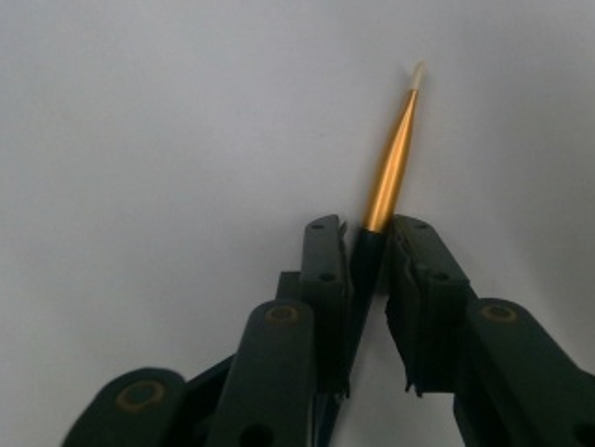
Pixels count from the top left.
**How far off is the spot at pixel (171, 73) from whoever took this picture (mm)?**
Looks like 105 mm.

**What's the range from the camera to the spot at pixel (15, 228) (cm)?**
Estimated at 11.5 cm.

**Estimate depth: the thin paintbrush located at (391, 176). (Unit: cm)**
Looks like 10.2 cm.

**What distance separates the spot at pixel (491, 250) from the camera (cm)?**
10.5 cm.

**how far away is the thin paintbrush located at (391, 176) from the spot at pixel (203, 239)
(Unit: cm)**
About 5.3 cm apart.

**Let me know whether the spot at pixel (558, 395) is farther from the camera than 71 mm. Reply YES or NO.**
NO

